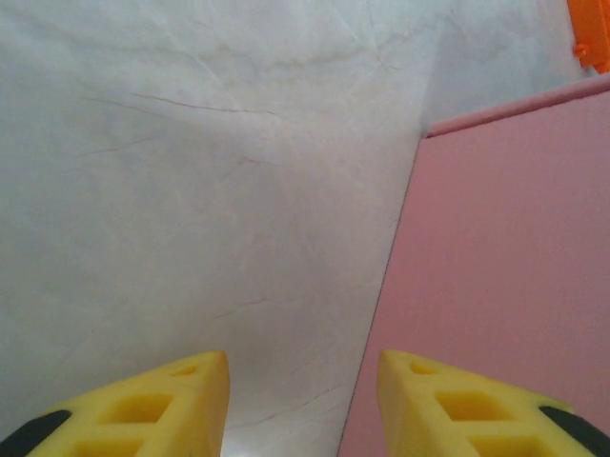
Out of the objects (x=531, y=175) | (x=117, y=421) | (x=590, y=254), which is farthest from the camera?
(x=531, y=175)

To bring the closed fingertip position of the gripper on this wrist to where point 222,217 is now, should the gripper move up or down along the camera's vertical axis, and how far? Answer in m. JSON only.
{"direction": "up", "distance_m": 0.039}

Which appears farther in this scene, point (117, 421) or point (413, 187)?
point (413, 187)

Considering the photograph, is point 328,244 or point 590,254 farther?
point 328,244

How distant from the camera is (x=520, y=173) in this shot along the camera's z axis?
0.116 metres

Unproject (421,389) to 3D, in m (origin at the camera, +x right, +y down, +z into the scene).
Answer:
(0.023, 0.030, 0.069)

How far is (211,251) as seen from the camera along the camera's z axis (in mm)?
102

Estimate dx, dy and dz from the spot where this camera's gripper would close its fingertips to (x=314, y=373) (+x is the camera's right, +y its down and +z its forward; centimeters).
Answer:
(0.4, 1.1, 2.8)

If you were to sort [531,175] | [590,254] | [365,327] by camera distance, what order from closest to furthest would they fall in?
[590,254] → [531,175] → [365,327]

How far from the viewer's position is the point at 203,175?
10.1cm

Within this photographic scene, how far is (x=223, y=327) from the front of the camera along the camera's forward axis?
10.3 cm

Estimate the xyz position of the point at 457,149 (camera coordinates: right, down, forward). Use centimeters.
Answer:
(6.0, -3.1, 14.2)

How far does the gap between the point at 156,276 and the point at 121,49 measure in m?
0.056

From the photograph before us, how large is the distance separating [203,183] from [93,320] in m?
0.043

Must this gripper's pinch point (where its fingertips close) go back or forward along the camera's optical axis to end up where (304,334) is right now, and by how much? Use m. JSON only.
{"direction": "forward", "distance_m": 0.026}

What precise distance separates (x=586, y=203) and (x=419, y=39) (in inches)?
4.23

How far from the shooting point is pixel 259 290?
0.110 meters

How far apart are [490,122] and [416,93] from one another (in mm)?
39

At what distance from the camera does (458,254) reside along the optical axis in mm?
122

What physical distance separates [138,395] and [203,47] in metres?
0.088

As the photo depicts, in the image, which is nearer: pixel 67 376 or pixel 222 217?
pixel 67 376

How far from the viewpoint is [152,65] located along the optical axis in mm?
94

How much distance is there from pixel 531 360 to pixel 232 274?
0.080 meters

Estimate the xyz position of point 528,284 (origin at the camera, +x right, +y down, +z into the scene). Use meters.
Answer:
(0.062, 0.015, 0.101)

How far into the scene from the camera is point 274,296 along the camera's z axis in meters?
0.113

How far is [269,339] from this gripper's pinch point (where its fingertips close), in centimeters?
2.1

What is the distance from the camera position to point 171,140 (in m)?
0.096
